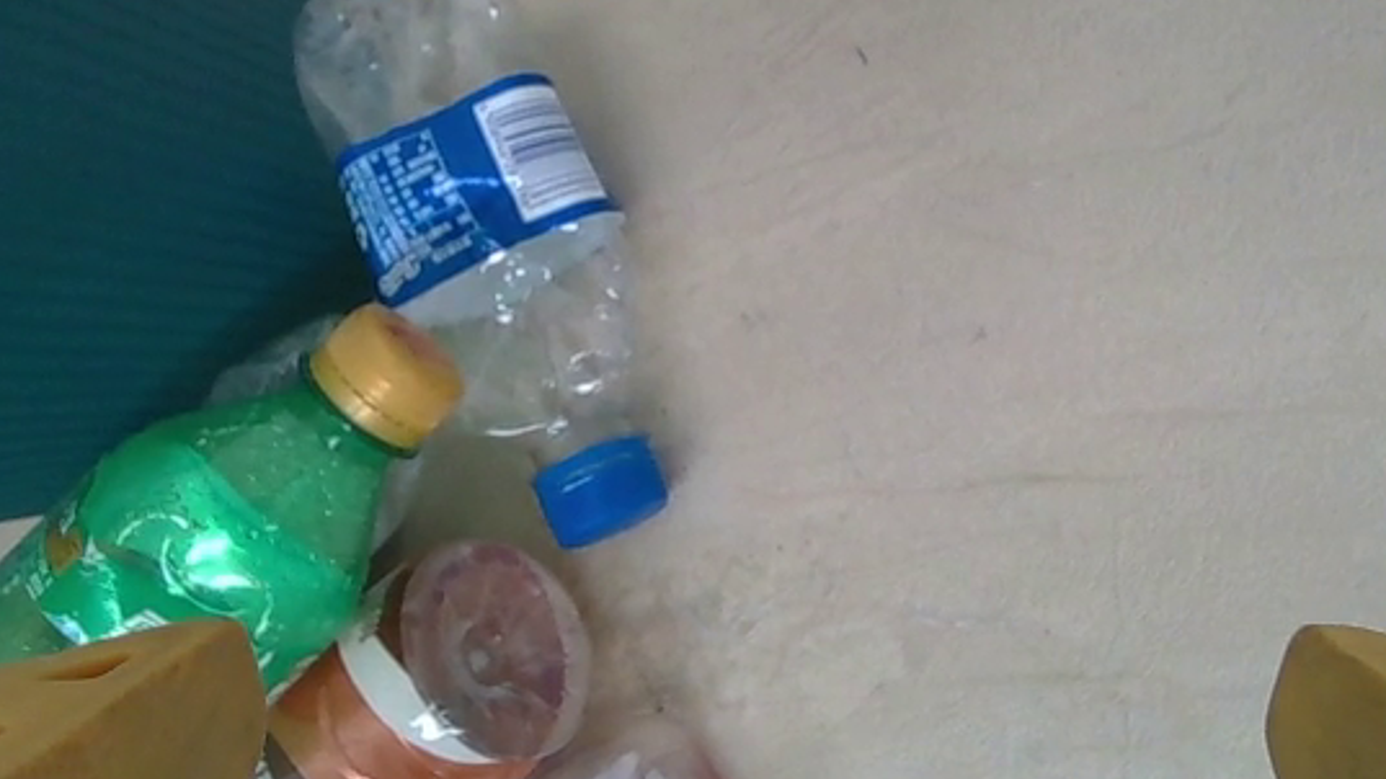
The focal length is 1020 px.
Roughly how far is the blue cap at pixel (594,493) from the orange cap at pixel (383,370) in the actual scene?
Best guess: 6.1 cm.
The orange cap at pixel (383,370) — how wide is it in reality?
I'd estimate 2.9 cm.
Teleop here, how wide is the blue cap at pixel (594,493) so I can set the jaws?
About 2.9 cm across.
